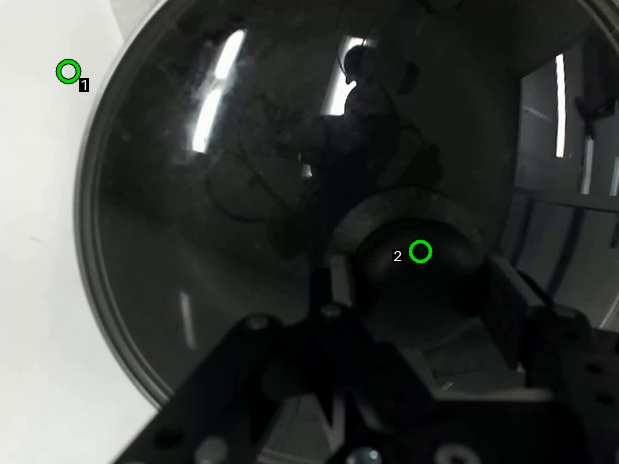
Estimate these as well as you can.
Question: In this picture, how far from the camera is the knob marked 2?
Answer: It's roughly 157 millimeters from the lens.

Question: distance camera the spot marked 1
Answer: About 286 millimeters.

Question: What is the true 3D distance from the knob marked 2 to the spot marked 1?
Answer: roughly 244 millimeters

